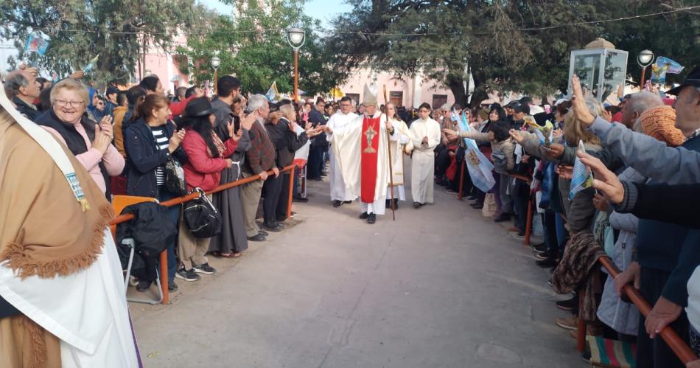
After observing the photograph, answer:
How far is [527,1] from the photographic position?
63.1 feet

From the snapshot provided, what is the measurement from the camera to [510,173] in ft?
24.0

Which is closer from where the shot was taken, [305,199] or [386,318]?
[386,318]

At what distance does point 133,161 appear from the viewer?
433 cm

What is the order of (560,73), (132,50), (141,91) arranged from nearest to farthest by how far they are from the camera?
(141,91)
(560,73)
(132,50)

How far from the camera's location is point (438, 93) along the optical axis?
4088cm

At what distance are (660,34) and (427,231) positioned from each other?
19.0m

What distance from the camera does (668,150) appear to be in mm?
2264

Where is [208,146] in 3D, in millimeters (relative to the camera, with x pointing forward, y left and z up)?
(5195, 1411, 374)

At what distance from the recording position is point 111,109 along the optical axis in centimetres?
900

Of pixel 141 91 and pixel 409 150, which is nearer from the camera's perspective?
pixel 141 91

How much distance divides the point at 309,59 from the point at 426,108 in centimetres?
1534

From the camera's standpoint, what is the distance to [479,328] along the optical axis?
4246mm

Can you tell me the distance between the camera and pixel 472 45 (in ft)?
63.1

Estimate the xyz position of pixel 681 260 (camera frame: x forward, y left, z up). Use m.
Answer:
(2.13, -1.35, -0.31)

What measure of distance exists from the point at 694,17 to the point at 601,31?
415 cm

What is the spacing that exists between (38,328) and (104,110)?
25.5ft

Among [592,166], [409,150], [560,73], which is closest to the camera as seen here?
[592,166]

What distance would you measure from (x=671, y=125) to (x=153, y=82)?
5.66m

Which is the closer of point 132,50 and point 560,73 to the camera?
point 560,73

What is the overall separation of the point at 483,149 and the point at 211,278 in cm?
533

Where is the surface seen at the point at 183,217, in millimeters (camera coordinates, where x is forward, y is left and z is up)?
(5051, 1614, -328)

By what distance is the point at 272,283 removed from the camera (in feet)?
16.9
